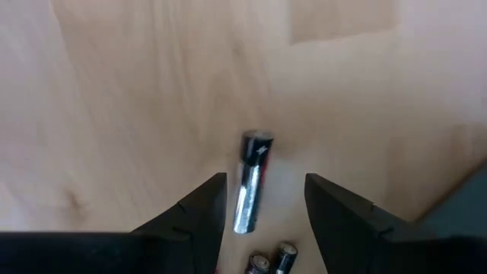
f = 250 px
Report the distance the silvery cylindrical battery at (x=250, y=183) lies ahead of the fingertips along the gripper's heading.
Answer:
I'd say 0.8 cm.
